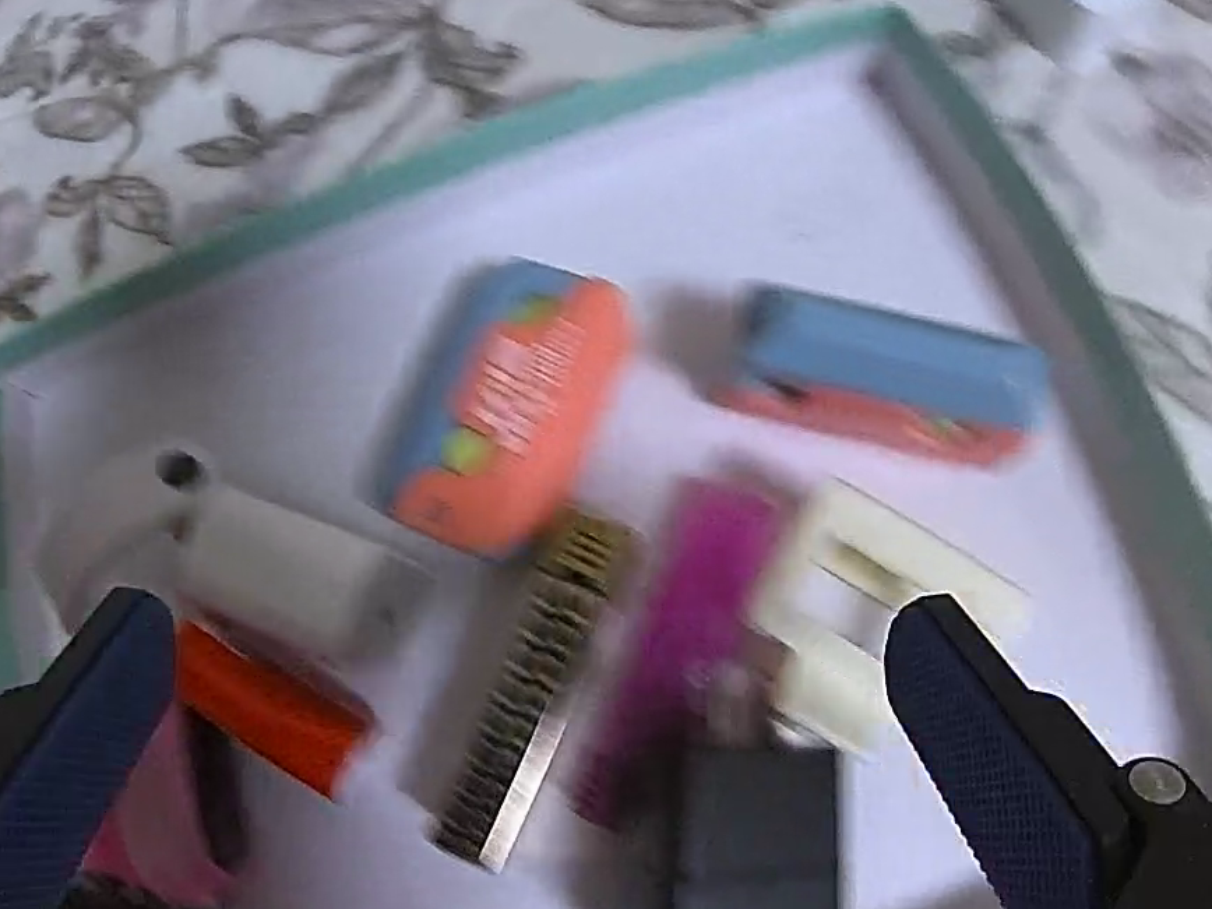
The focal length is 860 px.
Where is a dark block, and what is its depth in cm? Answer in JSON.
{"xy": [739, 874], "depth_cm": 13.2}
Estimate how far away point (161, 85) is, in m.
0.292
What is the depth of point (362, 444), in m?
0.220
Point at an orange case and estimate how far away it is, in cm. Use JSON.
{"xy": [508, 409], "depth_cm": 19.2}
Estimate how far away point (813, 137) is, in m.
0.231
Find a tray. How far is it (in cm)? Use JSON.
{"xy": [488, 141], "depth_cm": 22.2}
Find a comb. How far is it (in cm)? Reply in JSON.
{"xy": [538, 686], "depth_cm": 16.9}
